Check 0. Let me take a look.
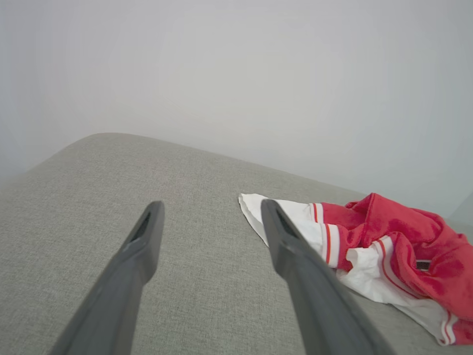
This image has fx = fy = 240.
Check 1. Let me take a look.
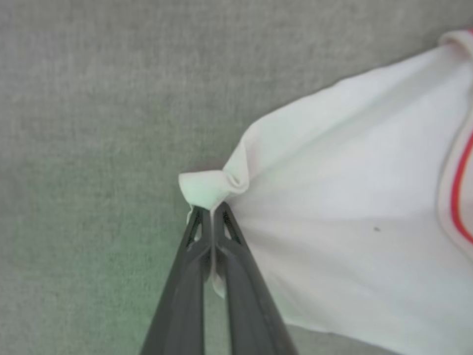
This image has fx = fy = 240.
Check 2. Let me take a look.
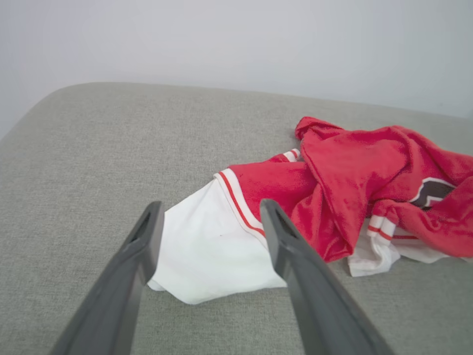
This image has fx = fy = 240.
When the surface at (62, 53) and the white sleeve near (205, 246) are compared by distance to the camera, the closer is the white sleeve near (205, 246).
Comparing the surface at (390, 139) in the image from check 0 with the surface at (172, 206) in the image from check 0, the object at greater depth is the surface at (390, 139) in the image from check 0.
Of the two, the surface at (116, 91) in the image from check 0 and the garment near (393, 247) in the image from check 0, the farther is the surface at (116, 91) in the image from check 0.
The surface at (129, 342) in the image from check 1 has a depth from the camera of 104 mm.
